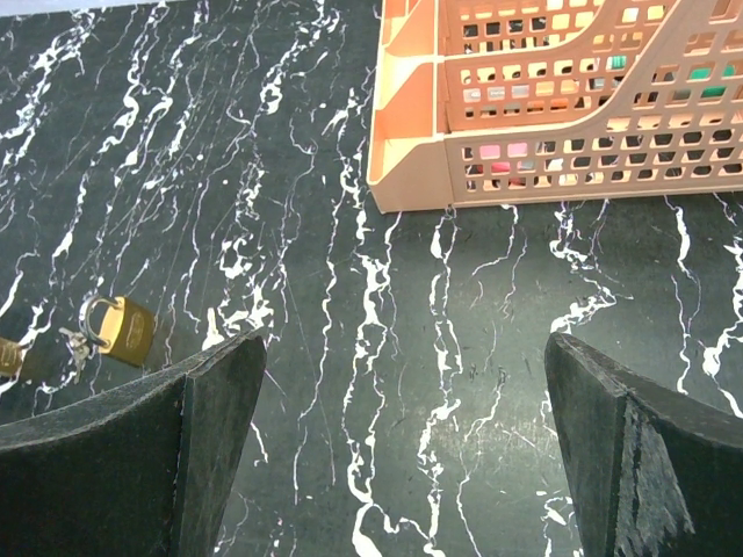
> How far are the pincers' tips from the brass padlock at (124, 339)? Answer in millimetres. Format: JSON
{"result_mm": 346}
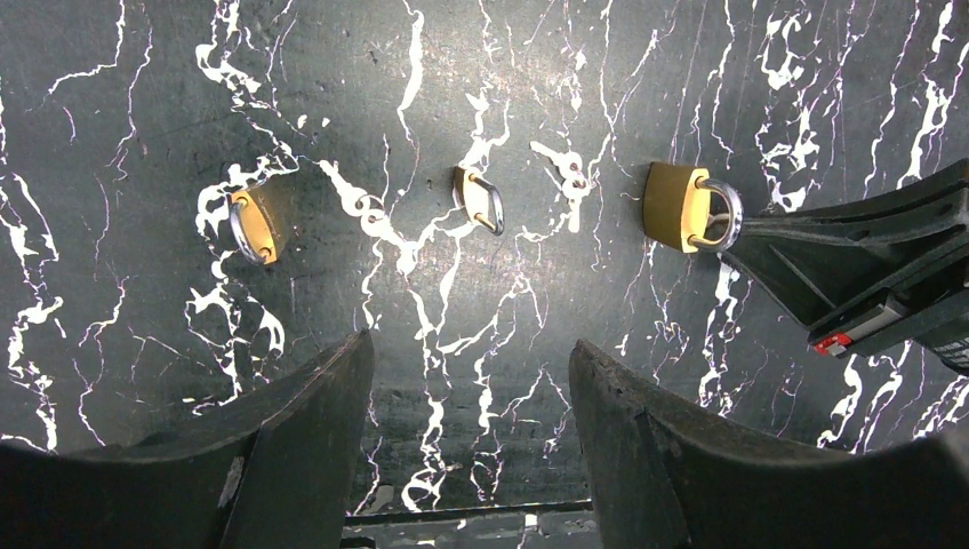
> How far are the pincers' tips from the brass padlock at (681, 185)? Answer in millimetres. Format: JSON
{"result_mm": 191}
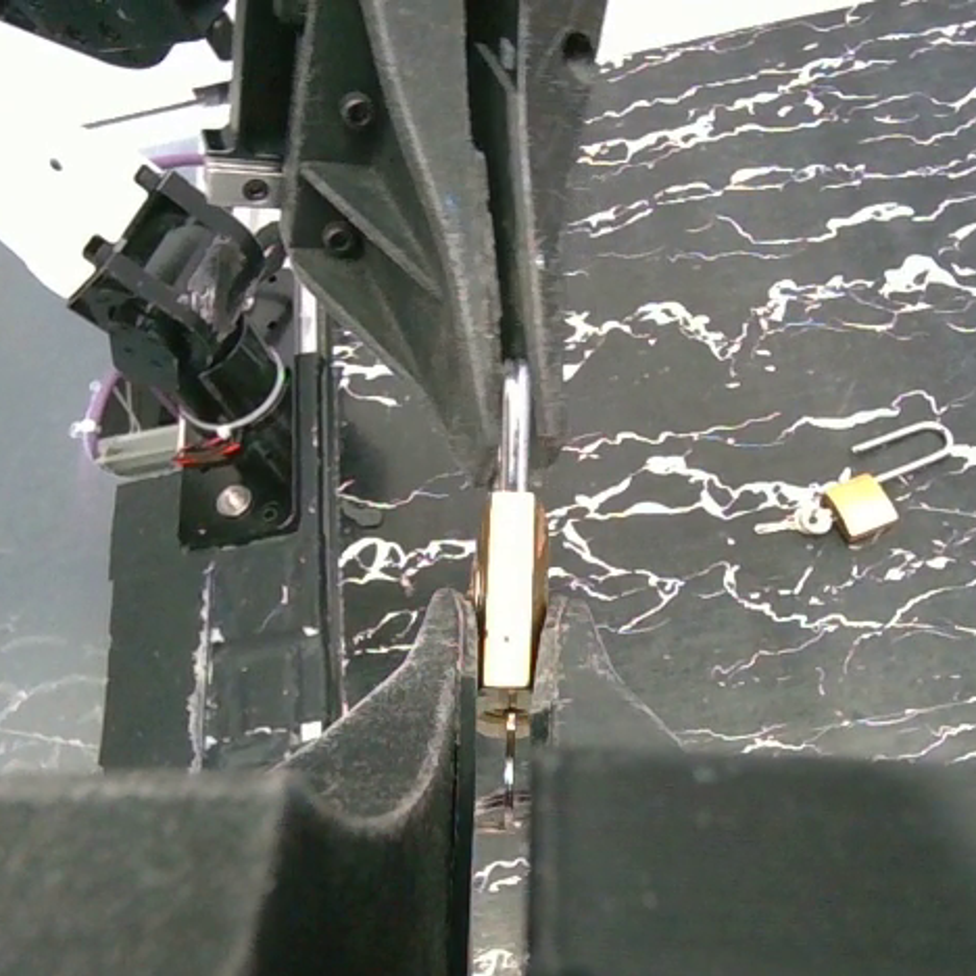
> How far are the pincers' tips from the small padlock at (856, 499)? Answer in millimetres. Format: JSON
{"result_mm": 344}
